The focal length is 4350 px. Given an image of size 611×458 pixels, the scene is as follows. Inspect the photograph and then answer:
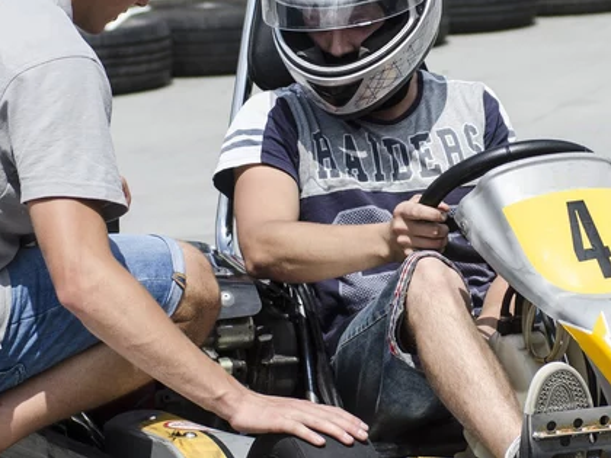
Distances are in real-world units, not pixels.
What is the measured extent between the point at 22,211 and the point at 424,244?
2.20 feet

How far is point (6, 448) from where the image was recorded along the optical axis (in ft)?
24.3

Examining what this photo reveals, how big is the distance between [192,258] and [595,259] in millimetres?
790

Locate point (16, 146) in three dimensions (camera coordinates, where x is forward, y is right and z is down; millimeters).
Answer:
(6805, -451, -130)

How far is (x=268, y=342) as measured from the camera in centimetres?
791

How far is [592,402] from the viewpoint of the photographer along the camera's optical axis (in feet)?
23.4

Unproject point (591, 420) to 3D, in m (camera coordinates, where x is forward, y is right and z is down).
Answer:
(6.65, 0.44, 0.29)

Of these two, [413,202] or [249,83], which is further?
[249,83]

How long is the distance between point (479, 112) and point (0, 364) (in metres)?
1.39

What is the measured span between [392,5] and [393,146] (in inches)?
13.0

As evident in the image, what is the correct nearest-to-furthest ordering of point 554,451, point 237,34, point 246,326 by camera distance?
1. point 554,451
2. point 246,326
3. point 237,34

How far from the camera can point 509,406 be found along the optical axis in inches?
272

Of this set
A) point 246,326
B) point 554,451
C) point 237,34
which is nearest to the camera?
point 554,451

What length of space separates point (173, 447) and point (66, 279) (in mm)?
558

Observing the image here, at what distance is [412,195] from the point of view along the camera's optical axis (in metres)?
7.93

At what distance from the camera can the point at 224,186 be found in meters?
8.08

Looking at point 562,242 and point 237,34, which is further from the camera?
point 237,34

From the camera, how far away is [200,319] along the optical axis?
7541mm

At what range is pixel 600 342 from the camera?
691 cm

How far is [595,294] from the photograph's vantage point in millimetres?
7036

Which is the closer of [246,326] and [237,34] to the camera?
[246,326]

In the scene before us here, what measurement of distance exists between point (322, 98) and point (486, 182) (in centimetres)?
71

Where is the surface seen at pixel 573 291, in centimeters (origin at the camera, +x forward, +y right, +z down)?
(704, 44, 10)
